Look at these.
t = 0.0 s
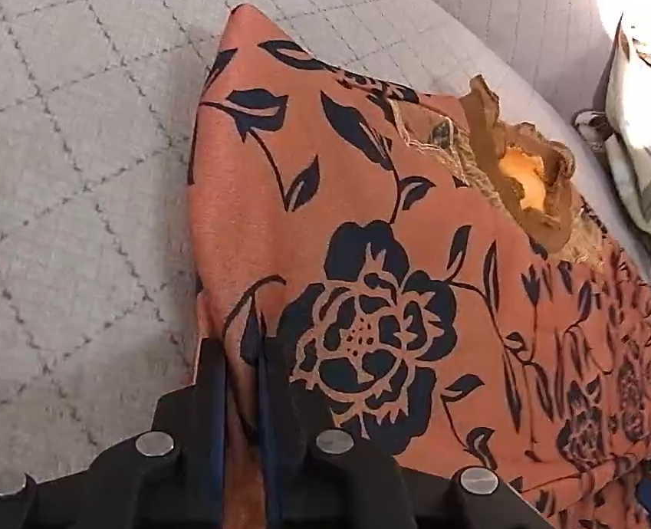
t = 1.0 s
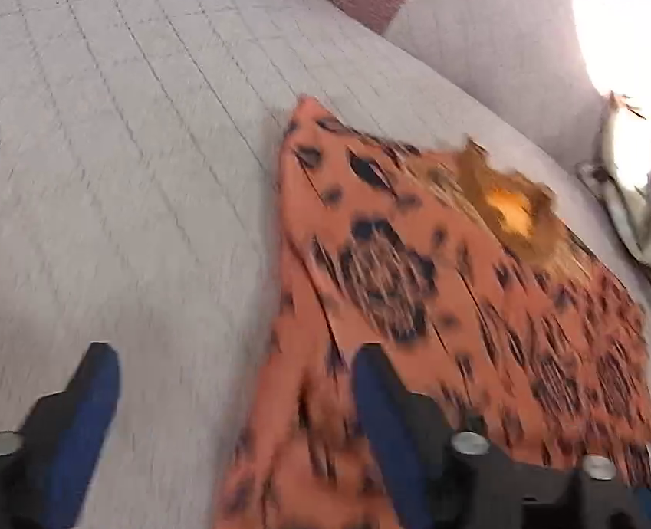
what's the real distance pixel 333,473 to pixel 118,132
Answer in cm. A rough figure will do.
20
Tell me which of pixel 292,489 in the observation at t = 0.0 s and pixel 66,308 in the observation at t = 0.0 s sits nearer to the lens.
pixel 292,489 in the observation at t = 0.0 s
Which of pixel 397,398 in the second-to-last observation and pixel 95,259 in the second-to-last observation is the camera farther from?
pixel 397,398 in the second-to-last observation
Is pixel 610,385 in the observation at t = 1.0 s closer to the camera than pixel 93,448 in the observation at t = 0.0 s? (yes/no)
no
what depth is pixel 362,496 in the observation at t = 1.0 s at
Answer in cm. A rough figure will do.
20
